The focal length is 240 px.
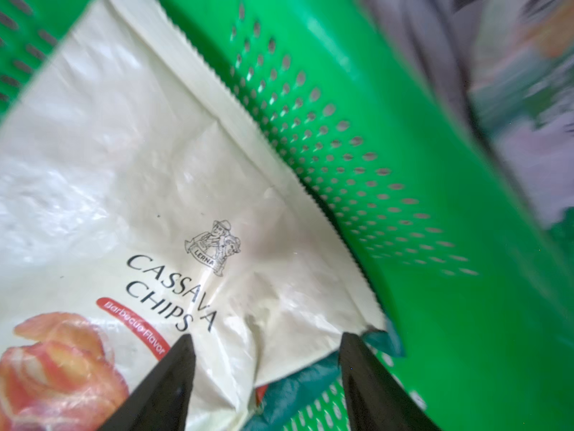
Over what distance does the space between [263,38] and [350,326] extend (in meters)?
0.141

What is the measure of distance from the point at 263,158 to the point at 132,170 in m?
0.059

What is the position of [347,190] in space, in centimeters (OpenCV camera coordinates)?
(3.0, -1.2, 12.2)

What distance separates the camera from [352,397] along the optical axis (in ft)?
0.289

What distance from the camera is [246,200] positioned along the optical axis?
5.06 inches

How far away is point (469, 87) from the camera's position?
0.175m

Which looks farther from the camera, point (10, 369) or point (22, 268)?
point (10, 369)

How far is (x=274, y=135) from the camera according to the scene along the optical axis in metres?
0.130

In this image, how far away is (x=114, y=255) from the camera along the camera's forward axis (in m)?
0.109

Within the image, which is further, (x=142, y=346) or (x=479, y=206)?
(x=142, y=346)

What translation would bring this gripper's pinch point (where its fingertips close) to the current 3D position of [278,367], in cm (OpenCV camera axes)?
(0.1, 3.3, 4.7)

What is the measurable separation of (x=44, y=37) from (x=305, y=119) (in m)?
0.100

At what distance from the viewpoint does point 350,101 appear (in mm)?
80

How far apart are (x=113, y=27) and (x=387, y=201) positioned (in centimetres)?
12.2

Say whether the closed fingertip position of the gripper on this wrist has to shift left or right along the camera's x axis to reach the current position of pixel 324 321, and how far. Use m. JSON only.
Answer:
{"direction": "right", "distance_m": 0.028}

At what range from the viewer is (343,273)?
14.4cm

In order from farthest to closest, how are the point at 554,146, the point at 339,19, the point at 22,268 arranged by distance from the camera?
the point at 554,146, the point at 22,268, the point at 339,19

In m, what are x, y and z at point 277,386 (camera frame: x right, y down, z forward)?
(-0.006, 0.098, 0.150)

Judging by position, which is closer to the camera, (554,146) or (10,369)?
(10,369)

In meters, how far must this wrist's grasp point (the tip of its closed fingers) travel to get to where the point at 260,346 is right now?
0.053

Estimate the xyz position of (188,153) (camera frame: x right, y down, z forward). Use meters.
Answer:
(-0.045, -0.027, 0.107)

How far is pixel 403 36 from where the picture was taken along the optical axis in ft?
0.546

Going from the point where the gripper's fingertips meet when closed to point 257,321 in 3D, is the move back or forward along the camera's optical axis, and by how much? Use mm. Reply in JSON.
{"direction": "forward", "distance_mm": 46}

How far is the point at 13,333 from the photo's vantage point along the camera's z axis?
0.377 ft

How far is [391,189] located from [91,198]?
4.85 inches

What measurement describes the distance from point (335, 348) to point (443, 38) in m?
0.201

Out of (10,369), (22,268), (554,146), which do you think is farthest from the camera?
(554,146)
